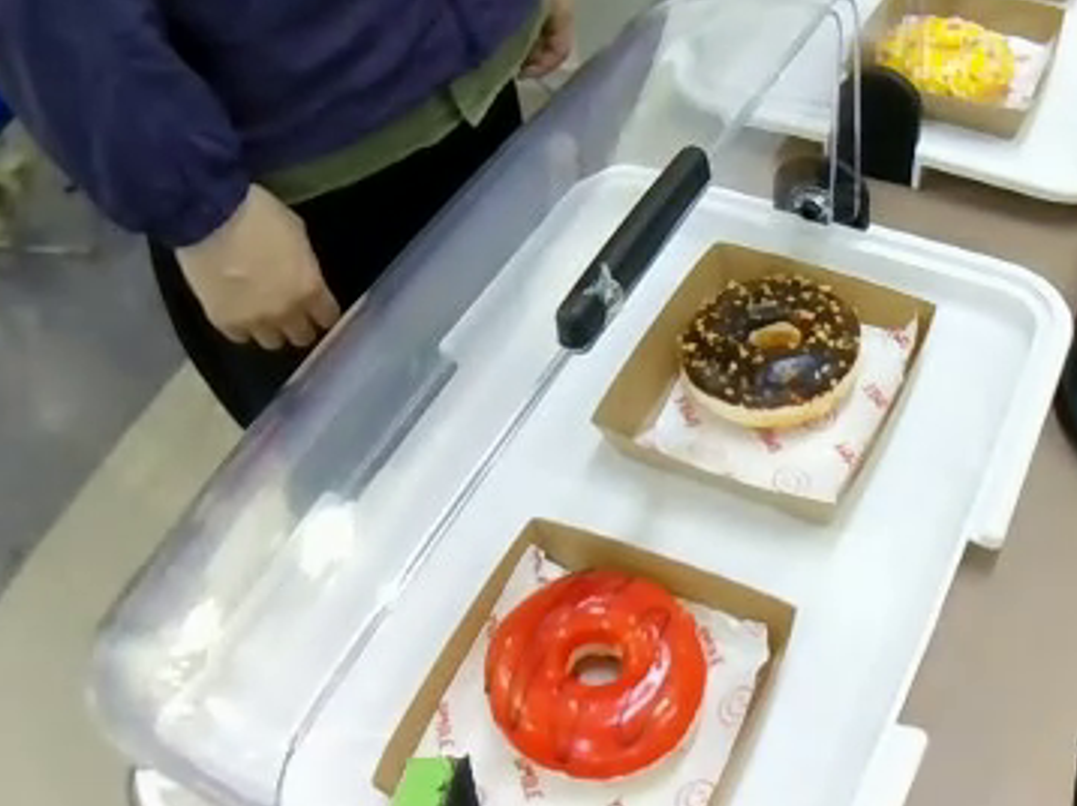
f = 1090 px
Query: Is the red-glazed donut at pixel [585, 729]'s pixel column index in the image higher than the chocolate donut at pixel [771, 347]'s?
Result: No.
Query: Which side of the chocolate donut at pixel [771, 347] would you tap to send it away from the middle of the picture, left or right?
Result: Left.
